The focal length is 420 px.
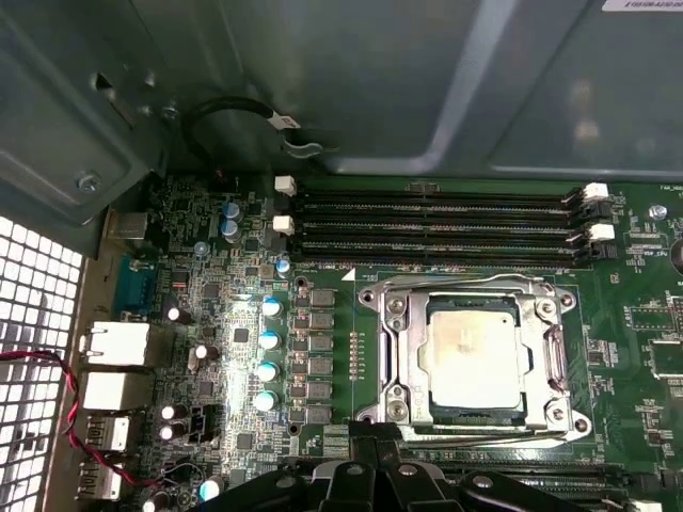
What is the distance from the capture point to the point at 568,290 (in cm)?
20.1

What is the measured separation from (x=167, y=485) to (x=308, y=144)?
0.510 ft

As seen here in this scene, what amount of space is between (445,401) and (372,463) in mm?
76

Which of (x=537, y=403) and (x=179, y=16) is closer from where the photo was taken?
(x=179, y=16)

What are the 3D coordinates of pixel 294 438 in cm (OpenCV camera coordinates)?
(-2.0, 7.8, 18.5)

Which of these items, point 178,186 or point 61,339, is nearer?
point 61,339

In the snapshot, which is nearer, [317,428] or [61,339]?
[61,339]

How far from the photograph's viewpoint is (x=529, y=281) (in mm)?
200

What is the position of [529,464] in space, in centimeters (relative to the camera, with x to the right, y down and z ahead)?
(8.1, 8.7, 17.9)

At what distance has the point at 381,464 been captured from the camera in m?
0.115

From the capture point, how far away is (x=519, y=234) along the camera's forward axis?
0.205 metres

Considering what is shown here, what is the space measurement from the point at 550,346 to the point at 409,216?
88 millimetres

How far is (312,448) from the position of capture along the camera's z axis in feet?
0.604

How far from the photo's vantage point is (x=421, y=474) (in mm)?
105

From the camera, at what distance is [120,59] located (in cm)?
13.7

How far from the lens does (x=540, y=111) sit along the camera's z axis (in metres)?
0.166

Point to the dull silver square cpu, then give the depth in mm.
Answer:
(474, 358), 186 mm

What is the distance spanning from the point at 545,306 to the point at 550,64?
0.344 ft
